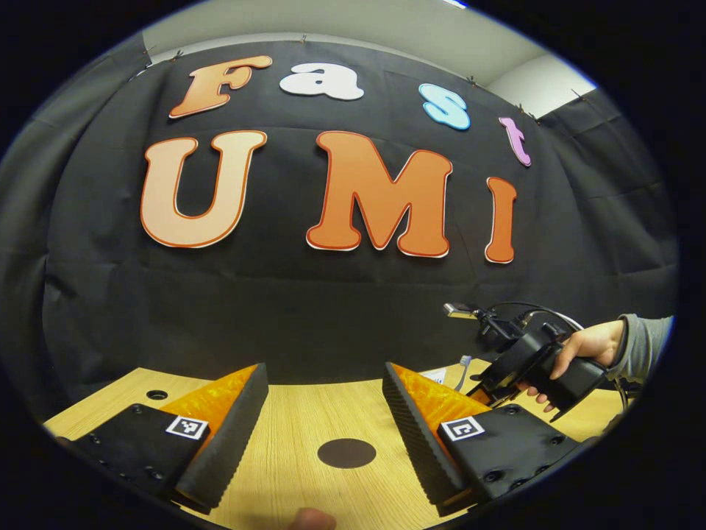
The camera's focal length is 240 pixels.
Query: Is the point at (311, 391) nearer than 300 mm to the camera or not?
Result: No
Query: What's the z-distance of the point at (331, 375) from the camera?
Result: Maybe 56.7 cm.
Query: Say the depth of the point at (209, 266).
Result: It's about 44.3 cm away.
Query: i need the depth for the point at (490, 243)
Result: I'd estimate 67.4 cm.
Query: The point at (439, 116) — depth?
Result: I'd estimate 59.1 cm.
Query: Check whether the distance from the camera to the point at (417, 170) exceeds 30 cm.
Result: Yes
